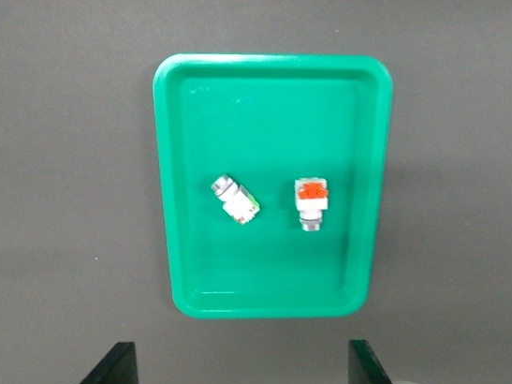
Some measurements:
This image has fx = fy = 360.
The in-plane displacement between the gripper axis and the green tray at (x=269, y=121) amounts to 1.3 centimeters right and 16.6 centimeters up.
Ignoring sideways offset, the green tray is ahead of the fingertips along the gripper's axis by 28.7 centimeters.
